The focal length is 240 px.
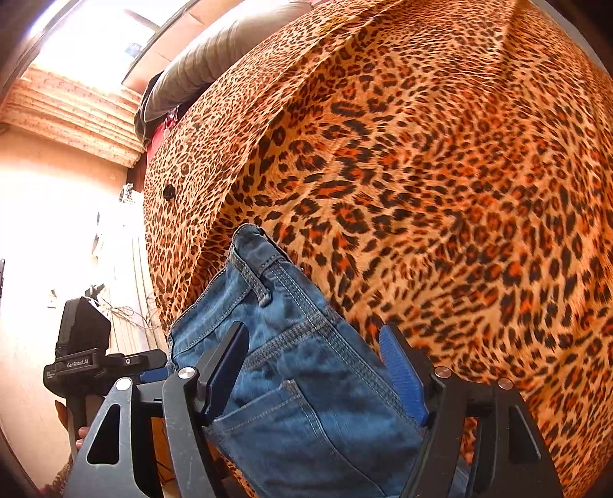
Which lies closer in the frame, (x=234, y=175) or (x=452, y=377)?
(x=452, y=377)

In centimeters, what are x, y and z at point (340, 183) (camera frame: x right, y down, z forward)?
(2.4, -6.5, 18.6)

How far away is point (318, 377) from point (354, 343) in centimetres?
3.3

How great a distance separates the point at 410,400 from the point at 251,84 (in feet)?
1.269

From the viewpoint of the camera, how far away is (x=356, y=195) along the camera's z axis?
0.179 meters

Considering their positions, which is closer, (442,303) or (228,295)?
(442,303)

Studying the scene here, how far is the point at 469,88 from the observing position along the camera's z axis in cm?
13.9

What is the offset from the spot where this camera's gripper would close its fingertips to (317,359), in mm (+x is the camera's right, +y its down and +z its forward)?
(2, 25, 12)

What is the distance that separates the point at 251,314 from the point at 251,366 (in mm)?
42

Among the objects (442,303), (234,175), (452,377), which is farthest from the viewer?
(234,175)

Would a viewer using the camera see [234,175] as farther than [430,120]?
Yes

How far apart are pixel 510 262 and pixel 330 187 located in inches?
6.07

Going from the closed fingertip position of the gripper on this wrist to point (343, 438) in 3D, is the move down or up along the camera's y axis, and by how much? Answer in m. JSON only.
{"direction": "down", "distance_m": 0.080}

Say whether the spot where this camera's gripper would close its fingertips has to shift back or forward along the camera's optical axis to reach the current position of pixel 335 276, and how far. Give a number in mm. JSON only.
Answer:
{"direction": "forward", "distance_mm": 49}

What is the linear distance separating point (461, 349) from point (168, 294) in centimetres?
33.5

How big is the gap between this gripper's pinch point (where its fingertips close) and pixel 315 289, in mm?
41

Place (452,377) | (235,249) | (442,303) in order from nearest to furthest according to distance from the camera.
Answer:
(452,377) < (442,303) < (235,249)

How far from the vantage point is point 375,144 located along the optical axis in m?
0.176

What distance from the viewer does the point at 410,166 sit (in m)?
0.162

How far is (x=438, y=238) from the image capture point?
0.485ft

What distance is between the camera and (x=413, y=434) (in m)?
0.111

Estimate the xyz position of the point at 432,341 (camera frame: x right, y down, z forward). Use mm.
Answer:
(82, 54, 139)

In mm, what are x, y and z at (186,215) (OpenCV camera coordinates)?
(-166, -62, 277)

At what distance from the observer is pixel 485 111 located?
5.20 inches

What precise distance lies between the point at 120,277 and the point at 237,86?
1.556 metres

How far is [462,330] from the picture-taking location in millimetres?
131

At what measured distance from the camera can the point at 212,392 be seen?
0.067m
